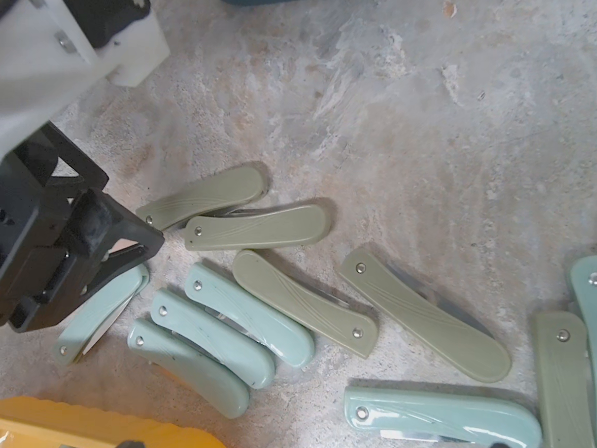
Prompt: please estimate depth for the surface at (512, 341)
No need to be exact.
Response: 7 in.

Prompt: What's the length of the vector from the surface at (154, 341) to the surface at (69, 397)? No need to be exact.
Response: 4 in.

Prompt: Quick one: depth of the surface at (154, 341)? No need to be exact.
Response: 9 in.

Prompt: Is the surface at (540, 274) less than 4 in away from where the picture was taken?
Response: No.

